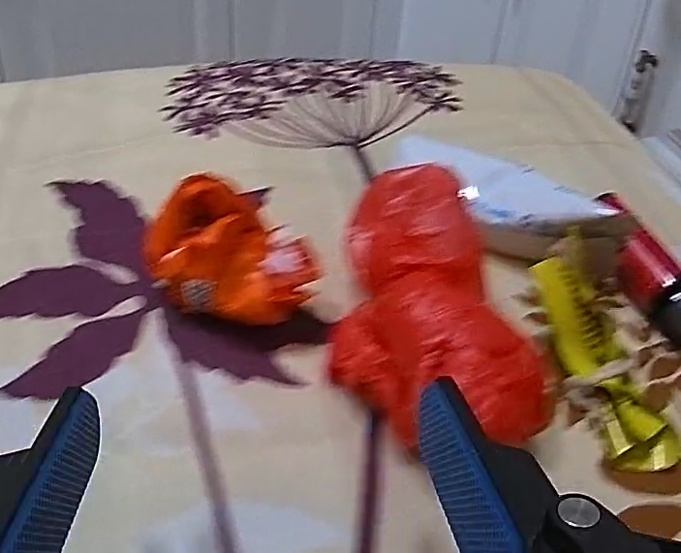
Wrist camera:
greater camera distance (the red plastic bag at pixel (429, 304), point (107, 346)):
Point (107, 346).
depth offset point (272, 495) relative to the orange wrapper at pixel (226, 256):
-2.6 cm.
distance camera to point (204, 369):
18.4 cm.
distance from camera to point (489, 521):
8.4 cm.
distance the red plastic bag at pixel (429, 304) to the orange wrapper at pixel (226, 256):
6.6 cm.
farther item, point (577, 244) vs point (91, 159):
Point (91, 159).
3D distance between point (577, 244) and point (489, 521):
13.5 cm.
